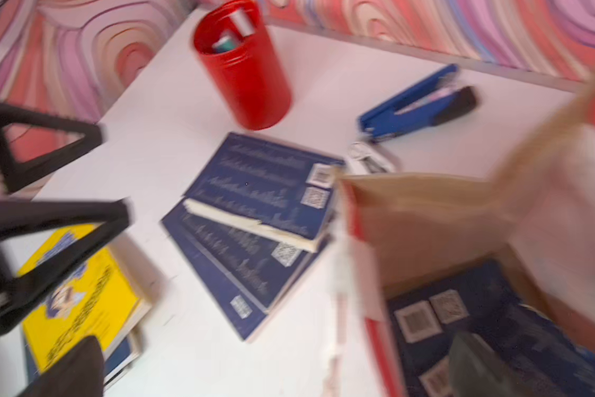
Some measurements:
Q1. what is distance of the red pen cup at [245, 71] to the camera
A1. About 492 mm.

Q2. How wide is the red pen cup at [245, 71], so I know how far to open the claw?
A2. About 95 mm.

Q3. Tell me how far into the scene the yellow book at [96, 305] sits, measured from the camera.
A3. About 457 mm.

